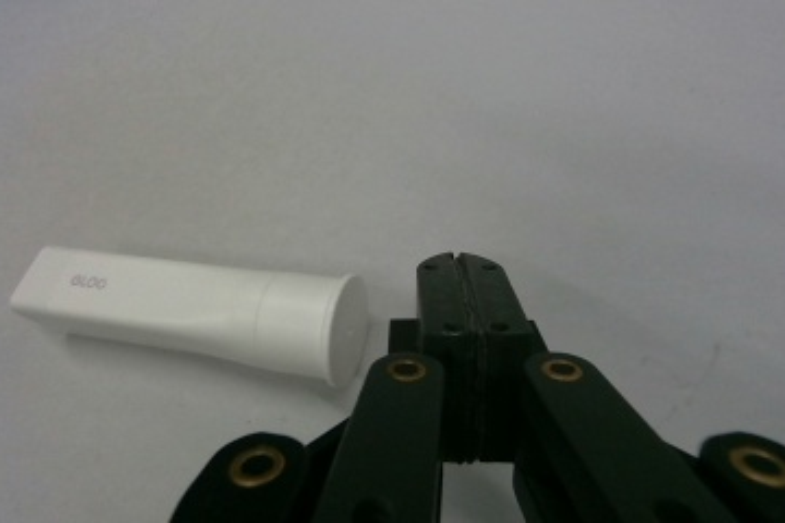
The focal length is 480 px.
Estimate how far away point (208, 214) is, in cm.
15.0
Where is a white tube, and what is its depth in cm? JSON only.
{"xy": [199, 312], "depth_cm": 11.1}
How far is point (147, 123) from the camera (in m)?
0.174
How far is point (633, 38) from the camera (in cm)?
16.8
